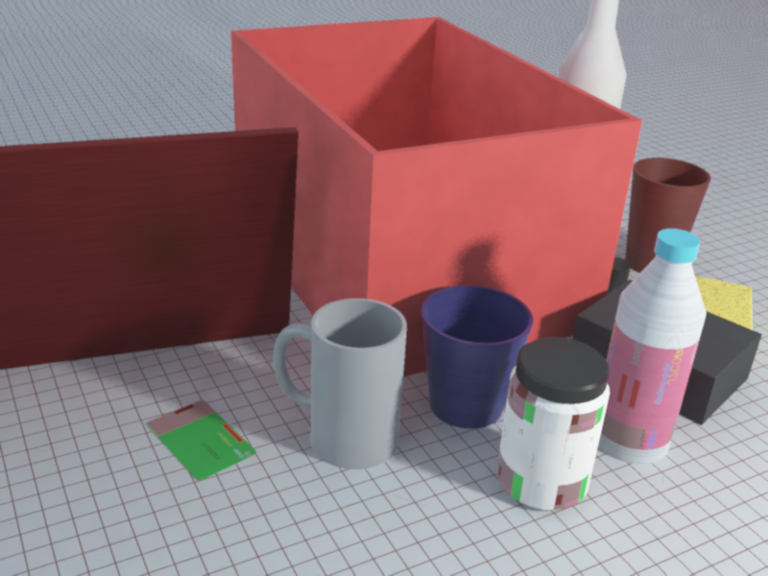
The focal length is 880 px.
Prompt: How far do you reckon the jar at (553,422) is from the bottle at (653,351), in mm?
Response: 105

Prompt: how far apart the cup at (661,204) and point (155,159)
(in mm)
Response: 534

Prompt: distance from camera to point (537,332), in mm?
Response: 847

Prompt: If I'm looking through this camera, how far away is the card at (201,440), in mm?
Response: 711

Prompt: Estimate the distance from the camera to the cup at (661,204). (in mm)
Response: 932

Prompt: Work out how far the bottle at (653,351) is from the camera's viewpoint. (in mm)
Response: 658

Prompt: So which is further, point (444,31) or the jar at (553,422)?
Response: point (444,31)

